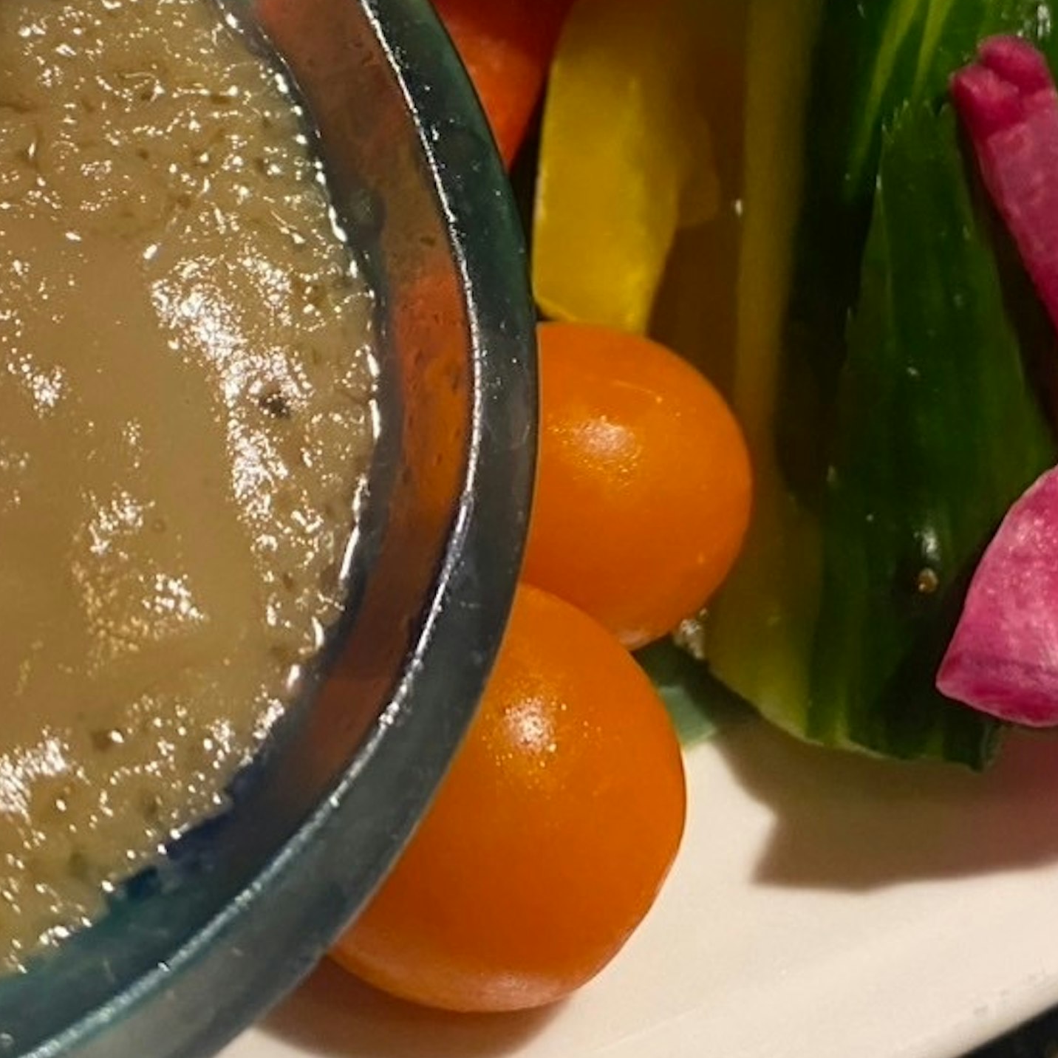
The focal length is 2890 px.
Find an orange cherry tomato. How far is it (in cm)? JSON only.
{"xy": [533, 830], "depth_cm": 19.1}
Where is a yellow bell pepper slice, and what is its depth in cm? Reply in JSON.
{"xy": [618, 152], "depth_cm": 22.5}
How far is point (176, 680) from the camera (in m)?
0.178
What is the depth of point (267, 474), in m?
0.185
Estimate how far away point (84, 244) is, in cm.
18.6
